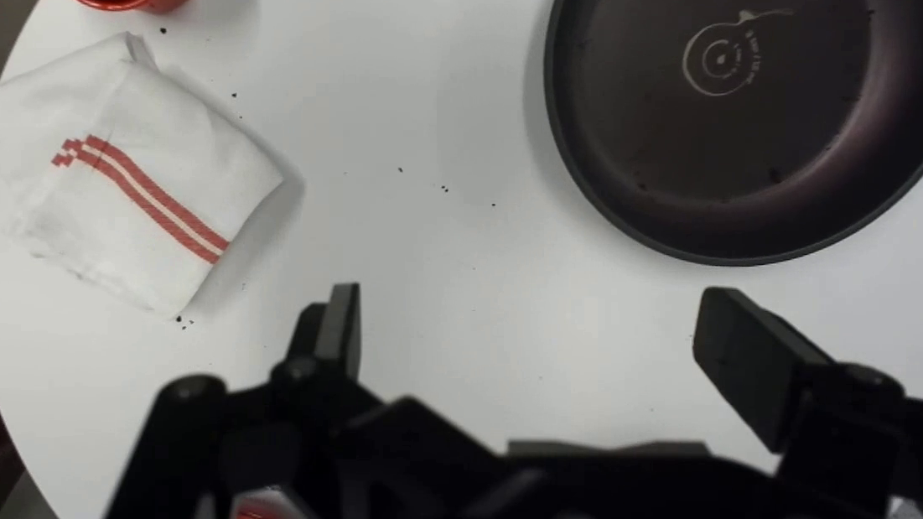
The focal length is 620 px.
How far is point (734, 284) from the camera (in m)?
0.55
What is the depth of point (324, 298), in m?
0.55
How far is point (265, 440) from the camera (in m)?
0.11
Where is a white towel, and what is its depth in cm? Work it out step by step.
Position in the image: (139, 179)
Edge pixels: (12, 80), (213, 263)
Apparent size = √((213 - 12)² + (263 - 80)²) = 272 px
Physical size ≈ 22.3 cm
Depth = focal length · physical size / apparent size = 620 · 22.3 / 272 = 50.8 cm
